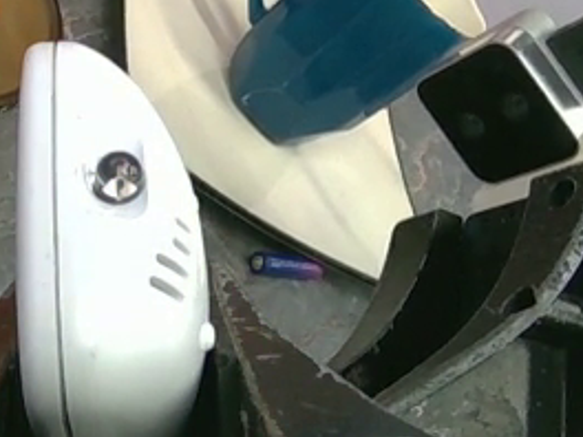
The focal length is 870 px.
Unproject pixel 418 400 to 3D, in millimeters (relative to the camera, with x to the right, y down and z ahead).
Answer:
(26, 38, 191)

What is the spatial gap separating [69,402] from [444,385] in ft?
0.409

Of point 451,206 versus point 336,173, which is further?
point 451,206

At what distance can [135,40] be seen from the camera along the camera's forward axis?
15.96 inches

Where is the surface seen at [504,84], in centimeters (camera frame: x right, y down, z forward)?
(6.1, -3.9, 26.3)

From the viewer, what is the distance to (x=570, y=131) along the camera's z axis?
25.9 cm

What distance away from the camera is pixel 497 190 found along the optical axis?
28.5 centimetres

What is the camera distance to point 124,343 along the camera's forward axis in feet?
0.271

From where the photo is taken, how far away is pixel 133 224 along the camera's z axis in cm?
8.5

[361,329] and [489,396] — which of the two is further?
[361,329]

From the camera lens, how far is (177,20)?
455 millimetres

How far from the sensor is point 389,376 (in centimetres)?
23.7

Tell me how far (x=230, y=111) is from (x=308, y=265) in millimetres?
91

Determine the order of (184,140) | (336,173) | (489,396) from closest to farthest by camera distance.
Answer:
(489,396)
(184,140)
(336,173)

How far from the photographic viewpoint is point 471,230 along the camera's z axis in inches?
10.41

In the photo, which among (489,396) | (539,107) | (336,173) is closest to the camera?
(489,396)

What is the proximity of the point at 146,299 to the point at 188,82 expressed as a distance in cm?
36.0

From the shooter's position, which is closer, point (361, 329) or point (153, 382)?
point (153, 382)

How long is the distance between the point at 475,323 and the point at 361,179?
302 millimetres

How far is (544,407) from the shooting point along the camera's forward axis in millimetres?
209

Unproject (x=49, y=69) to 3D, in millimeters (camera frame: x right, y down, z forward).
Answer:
(-26, -16, 90)

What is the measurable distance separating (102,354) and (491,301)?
145mm
